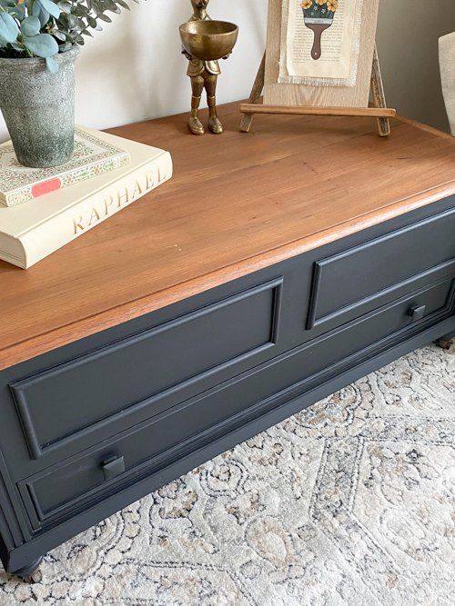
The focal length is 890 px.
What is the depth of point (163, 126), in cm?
147.9
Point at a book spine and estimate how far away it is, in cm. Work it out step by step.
Pixel: (95, 210)
Edges: (22, 264), (171, 161)
Size in the image = sqrt((171 - 22)**2 + (264 - 161)**2) = 181 px
True size ~ 24.4 cm
Depth = focal length * true size / size in the image = 890 * 24.4 / 181 = 120.0 cm
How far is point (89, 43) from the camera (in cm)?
139.1
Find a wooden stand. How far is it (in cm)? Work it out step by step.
Pixel: (321, 111)
Edges: (241, 104), (394, 111)
Size in the image = sqrt((394 - 241)**2 + (111 - 104)**2) = 153 px
True size ~ 24.7 cm
Depth = focal length * true size / size in the image = 890 * 24.7 / 153 = 143.7 cm
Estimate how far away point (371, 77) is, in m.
1.432
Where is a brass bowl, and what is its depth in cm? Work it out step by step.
Pixel: (208, 39)
Edges: (181, 38), (236, 39)
Size in the image = sqrt((236 - 181)**2 + (39 - 38)**2) = 55 px
True size ~ 8.3 cm
Depth = focal length * true size / size in the image = 890 * 8.3 / 55 = 134.3 cm
